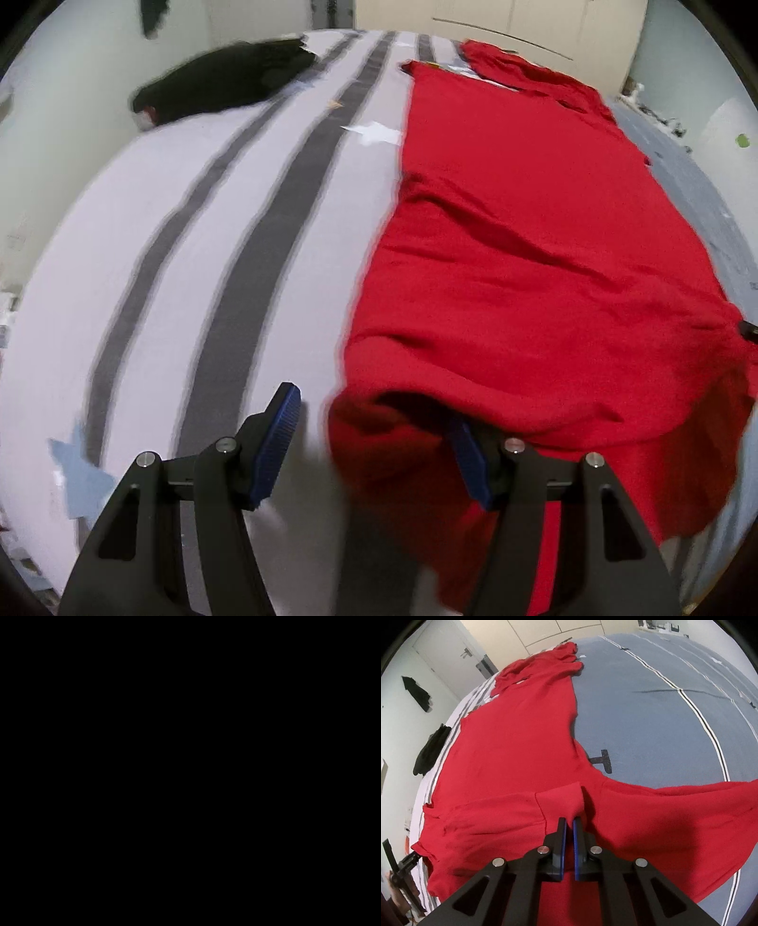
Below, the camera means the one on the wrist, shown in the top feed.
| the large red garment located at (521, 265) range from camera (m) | 0.155 |
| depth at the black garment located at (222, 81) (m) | 0.259 |
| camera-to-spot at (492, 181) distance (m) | 0.203 |
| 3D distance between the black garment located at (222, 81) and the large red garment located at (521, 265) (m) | 0.417 |
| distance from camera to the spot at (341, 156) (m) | 0.223 |
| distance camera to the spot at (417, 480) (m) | 0.109 |
